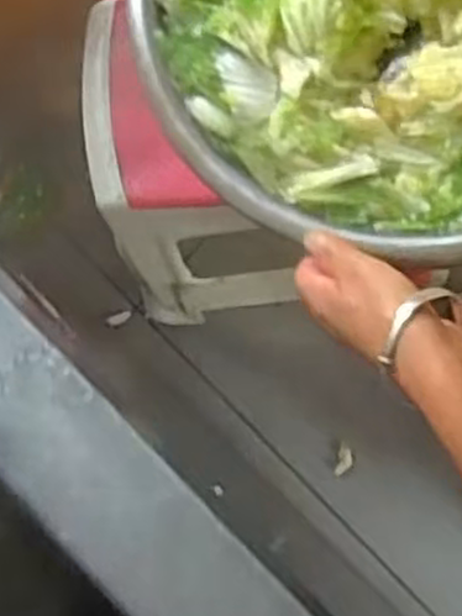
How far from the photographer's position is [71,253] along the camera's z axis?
4.079 ft

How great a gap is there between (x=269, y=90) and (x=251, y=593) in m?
0.285

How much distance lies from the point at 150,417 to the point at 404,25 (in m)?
0.791

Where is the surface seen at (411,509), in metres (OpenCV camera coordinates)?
(0.234, 0.251, 1.220)

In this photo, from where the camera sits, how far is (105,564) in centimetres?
51.7

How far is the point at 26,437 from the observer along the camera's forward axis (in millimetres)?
535

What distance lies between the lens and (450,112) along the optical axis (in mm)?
525

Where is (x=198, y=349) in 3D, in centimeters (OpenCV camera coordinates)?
(-4.3, 5.3, 129.4)

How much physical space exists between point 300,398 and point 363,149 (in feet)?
2.521

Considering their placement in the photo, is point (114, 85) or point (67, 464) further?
point (114, 85)

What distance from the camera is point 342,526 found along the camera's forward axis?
3.962ft

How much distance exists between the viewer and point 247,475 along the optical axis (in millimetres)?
1222

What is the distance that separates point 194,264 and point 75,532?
62.1 cm

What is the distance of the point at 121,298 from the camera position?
1.292 metres

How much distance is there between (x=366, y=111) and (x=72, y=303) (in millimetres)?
782

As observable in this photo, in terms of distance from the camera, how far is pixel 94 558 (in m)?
0.518

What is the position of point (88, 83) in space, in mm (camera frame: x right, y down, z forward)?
(-141, -222, 891)

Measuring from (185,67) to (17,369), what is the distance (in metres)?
0.206

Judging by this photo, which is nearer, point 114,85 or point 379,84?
point 379,84

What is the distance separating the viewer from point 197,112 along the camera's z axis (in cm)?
56.3

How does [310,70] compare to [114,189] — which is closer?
[310,70]
